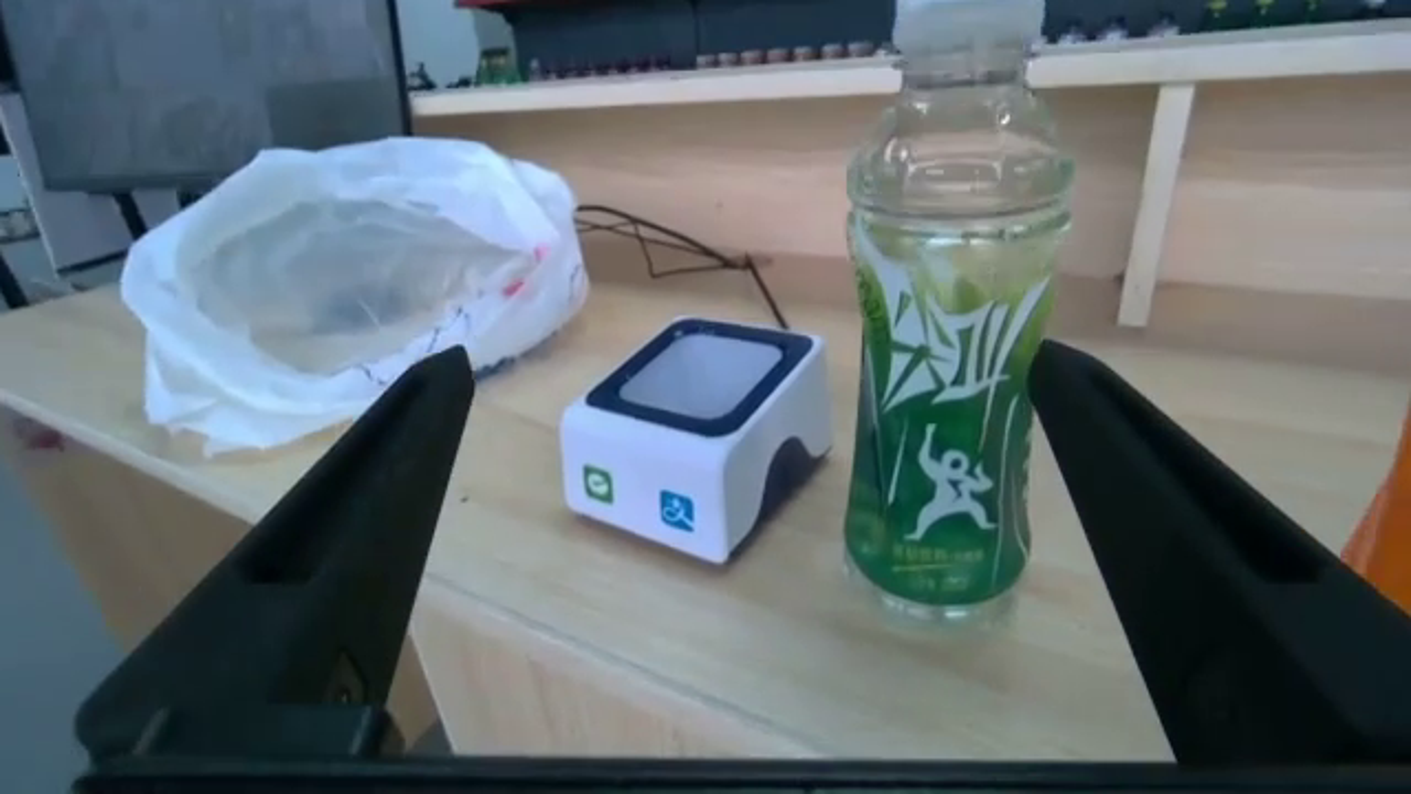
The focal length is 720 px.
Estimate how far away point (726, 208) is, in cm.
74.9
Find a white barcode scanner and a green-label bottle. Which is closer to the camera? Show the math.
White barcode scanner: at (695, 435), depth ≈ 31.4 cm
Green-label bottle: at (953, 331), depth ≈ 21.5 cm
Depths: 21.5 < 31.4
Closer to the camera: green-label bottle
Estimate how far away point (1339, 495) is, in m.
0.33
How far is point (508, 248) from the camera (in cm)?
65.4
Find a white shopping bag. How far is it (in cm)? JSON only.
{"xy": [342, 274], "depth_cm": 66.6}
